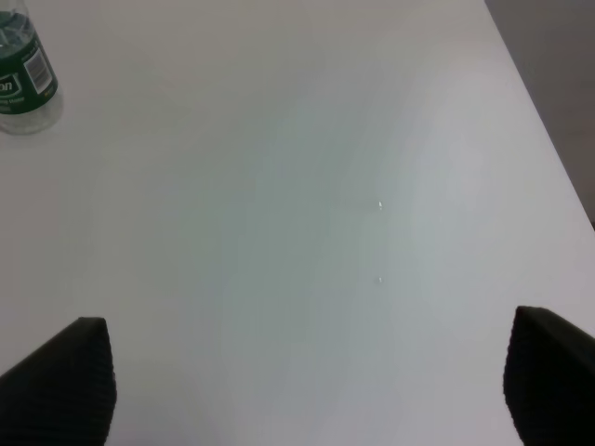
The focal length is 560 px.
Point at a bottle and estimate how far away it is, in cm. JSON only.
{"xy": [32, 102], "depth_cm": 44.0}
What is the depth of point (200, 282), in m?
0.389
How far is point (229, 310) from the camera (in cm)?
37.8
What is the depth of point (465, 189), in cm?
44.7
